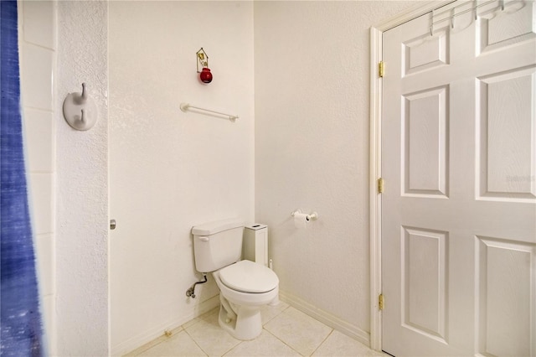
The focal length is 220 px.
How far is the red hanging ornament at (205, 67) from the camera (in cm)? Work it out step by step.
Opposite edges: (200, 48), (208, 83)
Physical span: about 27.6 cm
Span in pixels = sqrt((208 - 200)^2 + (83 - 48)^2) = 36 px
Distance = focal length * physical span / span in pixels = 220 * 27.6 / 36 = 168.7 cm
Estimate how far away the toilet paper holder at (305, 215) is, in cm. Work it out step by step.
Opposite edges: (291, 214), (317, 217)
Physical span: about 20.1 cm
Span in pixels = sqrt((317 - 291)^2 + (217 - 214)^2) = 26 px
Distance = focal length * physical span / span in pixels = 220 * 20.1 / 26 = 170.1 cm
